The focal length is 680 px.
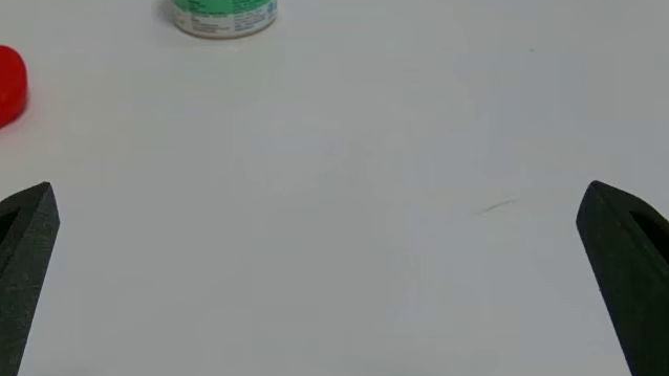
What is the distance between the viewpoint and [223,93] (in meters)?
0.339

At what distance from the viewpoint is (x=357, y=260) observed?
255 millimetres

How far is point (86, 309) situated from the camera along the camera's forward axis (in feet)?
0.756

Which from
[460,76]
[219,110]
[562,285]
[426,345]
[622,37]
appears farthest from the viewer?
[622,37]

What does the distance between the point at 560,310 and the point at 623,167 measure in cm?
9.1

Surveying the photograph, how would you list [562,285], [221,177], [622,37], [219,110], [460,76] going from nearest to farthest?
[562,285] < [221,177] < [219,110] < [460,76] < [622,37]

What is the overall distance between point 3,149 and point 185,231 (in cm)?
10.6

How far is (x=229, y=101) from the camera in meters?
0.334

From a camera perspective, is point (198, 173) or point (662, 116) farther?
point (662, 116)

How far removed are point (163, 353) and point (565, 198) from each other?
17.1cm

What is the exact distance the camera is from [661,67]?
36.6cm

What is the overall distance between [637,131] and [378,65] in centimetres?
12.6

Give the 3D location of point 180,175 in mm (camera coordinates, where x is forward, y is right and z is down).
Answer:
(289, -66, -5)

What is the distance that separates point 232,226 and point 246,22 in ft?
0.511

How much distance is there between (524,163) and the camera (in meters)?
0.302

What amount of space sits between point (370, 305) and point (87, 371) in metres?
0.098

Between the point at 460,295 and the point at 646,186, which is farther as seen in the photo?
the point at 646,186

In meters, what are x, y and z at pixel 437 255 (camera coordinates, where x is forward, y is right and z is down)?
(0.259, 0.038, 0.025)

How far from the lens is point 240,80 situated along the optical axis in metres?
0.350

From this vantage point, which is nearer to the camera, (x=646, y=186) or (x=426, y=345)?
(x=426, y=345)

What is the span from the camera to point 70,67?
356mm

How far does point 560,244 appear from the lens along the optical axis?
0.265 m

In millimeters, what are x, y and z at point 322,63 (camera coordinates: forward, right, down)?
(364, -7, -65)
